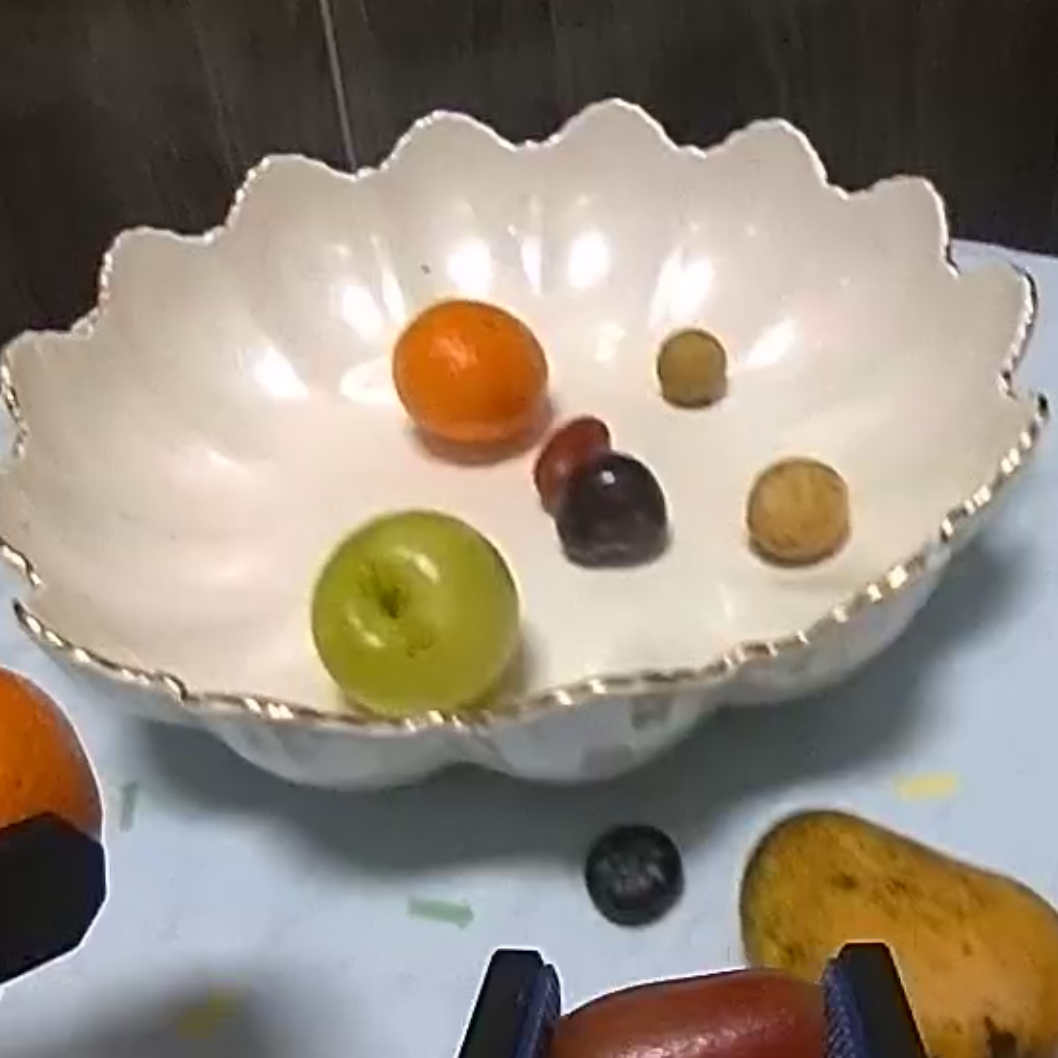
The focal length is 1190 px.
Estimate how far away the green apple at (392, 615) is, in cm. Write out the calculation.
Actual span ≈ 4.7 cm
Endpoints: (309, 623), (519, 605)
Span in pixels = √((519 − 309)² + (623 − 605)²) = 211 px
Distance = focal length × actual span ÷ span in pixels = 1190 × 4.7 ÷ 211 = 26.5 cm
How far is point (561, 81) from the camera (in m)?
0.53
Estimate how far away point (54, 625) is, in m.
0.23
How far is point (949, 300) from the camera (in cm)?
31.7
